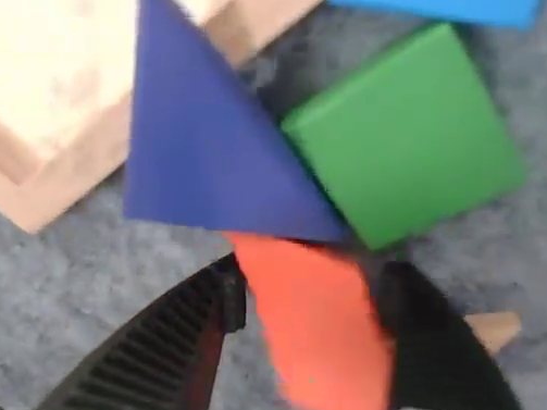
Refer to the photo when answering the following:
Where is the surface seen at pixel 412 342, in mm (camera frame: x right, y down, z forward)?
(26, 26, 95)

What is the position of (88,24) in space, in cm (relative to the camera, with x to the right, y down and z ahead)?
(-3.4, -3.3, 9.0)

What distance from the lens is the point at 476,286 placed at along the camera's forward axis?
0.390 feet

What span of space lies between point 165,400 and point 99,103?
5.7 cm

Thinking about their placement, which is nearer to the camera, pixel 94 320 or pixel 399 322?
pixel 399 322

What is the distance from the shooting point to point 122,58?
93mm

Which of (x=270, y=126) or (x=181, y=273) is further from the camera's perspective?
(x=181, y=273)

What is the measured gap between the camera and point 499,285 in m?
0.118

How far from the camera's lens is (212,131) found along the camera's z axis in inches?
2.91

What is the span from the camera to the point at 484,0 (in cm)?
7.8

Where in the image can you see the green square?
[403, 136]

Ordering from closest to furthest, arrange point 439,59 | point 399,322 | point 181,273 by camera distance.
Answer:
point 439,59 < point 399,322 < point 181,273

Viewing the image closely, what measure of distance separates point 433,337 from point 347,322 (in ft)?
0.054

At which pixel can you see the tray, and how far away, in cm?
(77, 163), 10.0 cm

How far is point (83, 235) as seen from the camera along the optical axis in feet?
0.399

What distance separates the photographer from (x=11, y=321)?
14.1cm

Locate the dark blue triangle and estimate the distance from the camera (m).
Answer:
(202, 148), 0.074 m

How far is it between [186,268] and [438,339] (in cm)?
6.1

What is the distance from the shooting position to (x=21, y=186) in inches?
4.10
